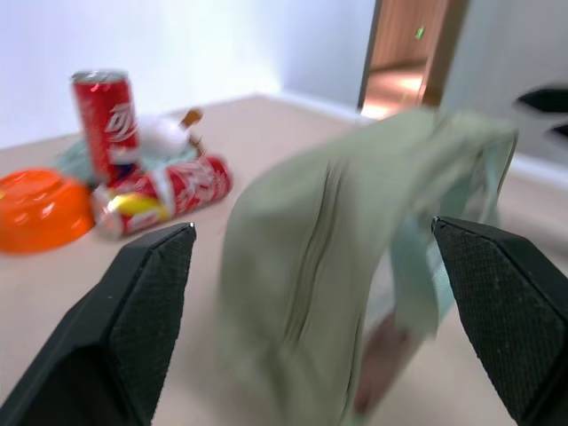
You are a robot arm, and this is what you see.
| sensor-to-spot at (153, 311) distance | 72 millimetres |
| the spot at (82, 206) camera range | 360 millimetres |
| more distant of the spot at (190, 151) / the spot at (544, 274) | the spot at (190, 151) |
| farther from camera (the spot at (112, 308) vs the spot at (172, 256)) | the spot at (172, 256) |
